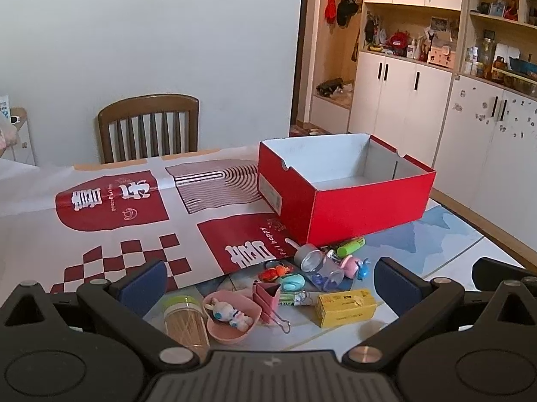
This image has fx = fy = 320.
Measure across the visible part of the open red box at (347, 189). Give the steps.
Physical size ≈ 33.3 cm
Opposite edges: (262, 196), (433, 182)
Size in the image = √((433 - 262)² + (196 - 182)²) = 172 px
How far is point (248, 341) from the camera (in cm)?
34.4
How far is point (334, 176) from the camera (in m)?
0.735
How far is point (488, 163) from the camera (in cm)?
183.4
